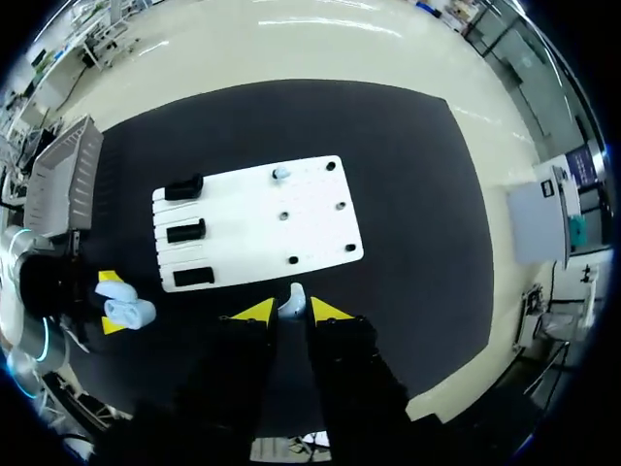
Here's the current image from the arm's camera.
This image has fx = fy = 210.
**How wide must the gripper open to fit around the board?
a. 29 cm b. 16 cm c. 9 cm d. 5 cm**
b

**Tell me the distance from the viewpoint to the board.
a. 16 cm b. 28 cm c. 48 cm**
b

